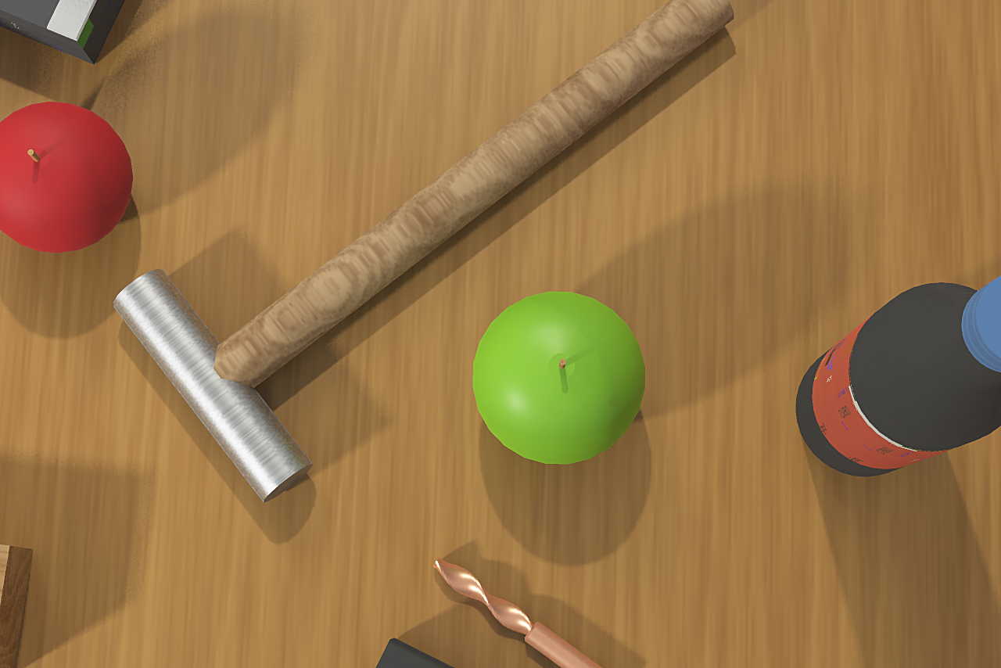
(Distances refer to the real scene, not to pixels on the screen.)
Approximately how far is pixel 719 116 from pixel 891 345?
0.207 metres

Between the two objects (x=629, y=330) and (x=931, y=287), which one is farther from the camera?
(x=629, y=330)

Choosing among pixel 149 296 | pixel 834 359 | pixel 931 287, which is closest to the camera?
pixel 931 287

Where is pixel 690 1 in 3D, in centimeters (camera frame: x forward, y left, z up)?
(75.1, -8.6, 15.0)

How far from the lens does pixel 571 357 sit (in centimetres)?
68.0

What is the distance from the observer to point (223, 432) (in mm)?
719

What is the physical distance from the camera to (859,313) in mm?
753

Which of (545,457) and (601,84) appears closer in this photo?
(545,457)

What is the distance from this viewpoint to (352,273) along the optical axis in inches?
28.70

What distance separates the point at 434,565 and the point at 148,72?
26.2cm

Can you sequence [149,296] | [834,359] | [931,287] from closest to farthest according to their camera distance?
[931,287]
[834,359]
[149,296]

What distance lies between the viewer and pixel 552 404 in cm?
67.9

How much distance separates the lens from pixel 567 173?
76.3 centimetres

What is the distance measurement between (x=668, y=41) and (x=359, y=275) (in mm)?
174

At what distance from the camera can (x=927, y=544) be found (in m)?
0.736

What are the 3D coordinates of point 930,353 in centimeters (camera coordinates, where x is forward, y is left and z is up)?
(57.0, -14.7, -0.7)

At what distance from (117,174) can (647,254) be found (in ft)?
0.776

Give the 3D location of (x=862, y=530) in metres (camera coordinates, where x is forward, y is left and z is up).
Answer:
(0.737, -0.160, -0.087)

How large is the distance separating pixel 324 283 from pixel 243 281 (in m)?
0.047

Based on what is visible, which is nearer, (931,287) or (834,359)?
(931,287)

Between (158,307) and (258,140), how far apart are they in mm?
95

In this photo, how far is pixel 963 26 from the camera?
0.776 metres

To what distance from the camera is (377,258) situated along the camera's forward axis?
2.396 ft
